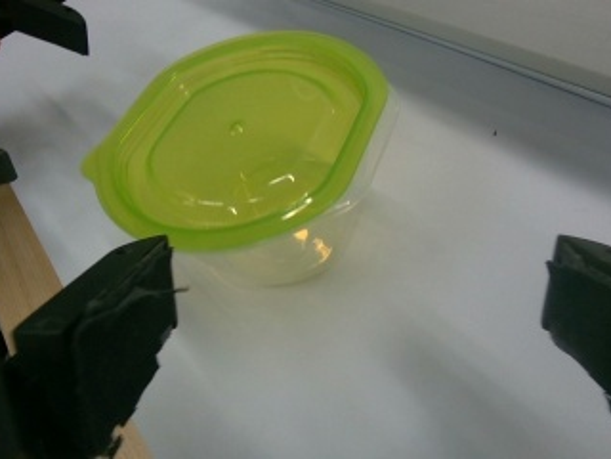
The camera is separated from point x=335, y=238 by 18.7 cm.
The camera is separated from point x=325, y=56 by 16.4 cm.
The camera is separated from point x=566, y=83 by 19.1 cm.
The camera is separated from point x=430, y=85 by 22.2 cm.
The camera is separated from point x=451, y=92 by 21.5 cm.
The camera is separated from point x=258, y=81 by 17.0 cm.
